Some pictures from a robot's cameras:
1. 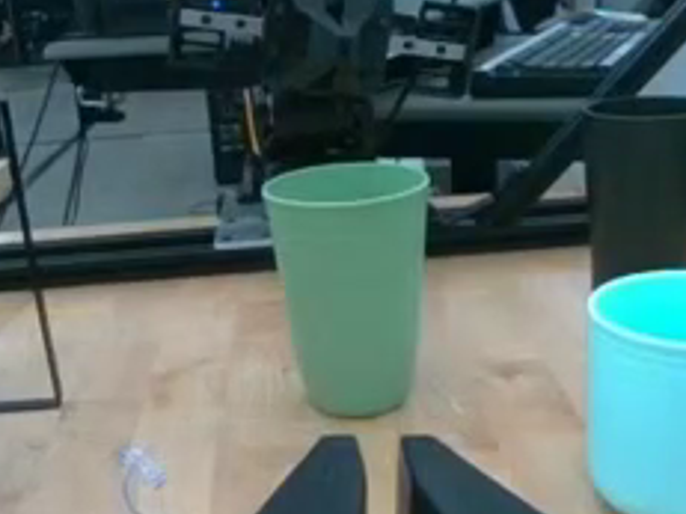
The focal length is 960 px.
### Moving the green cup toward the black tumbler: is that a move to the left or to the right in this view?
right

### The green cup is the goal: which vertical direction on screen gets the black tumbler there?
down

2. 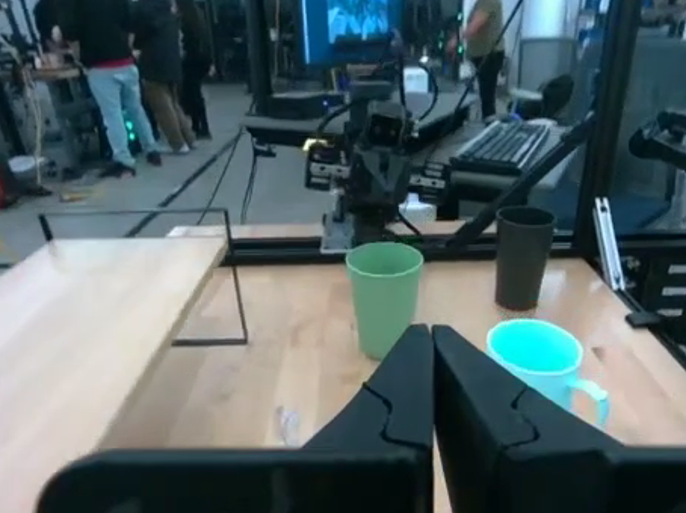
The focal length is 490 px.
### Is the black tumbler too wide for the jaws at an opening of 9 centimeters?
No

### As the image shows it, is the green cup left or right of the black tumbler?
left

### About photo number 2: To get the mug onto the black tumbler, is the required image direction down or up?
up

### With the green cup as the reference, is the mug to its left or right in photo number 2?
right

